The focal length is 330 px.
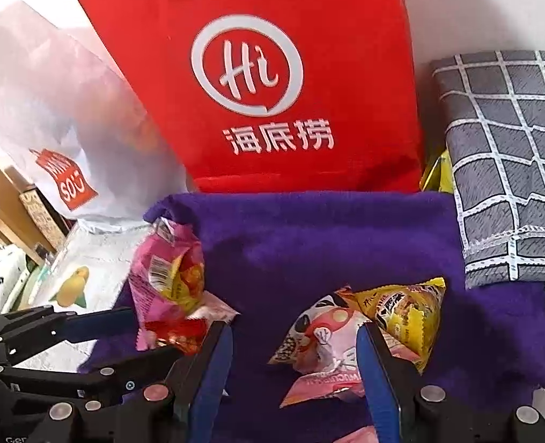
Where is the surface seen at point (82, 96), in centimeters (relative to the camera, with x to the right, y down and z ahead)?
(-19.1, -12.8, 27.6)

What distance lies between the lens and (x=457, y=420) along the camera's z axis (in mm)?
58

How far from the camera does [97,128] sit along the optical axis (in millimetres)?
291

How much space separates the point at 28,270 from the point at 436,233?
118.5cm

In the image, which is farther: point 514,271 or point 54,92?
point 54,92

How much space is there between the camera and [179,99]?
0.256m

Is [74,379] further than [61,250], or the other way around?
[61,250]

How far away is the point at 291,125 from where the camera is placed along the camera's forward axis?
24.7cm

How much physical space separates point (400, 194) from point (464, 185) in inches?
2.16

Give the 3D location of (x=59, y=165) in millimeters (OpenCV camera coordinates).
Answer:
(-253, -70, 330)

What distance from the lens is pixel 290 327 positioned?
0.240 metres

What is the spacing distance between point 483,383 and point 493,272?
70mm

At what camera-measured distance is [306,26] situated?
0.592 feet

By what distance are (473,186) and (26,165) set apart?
1.658 feet

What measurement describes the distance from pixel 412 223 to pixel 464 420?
20.6 centimetres

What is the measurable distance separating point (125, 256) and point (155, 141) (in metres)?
0.145

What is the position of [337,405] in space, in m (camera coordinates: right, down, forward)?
(0.041, 0.118, 0.187)

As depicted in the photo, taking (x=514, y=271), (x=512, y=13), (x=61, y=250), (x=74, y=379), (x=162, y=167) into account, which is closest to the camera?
(x=74, y=379)

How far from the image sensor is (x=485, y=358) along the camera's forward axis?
0.163m

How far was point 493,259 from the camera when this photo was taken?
16.6 centimetres

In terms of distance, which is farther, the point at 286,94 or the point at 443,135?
the point at 443,135

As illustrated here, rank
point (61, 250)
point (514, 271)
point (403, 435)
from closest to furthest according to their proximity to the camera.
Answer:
point (403, 435) → point (514, 271) → point (61, 250)

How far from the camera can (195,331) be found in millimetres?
213
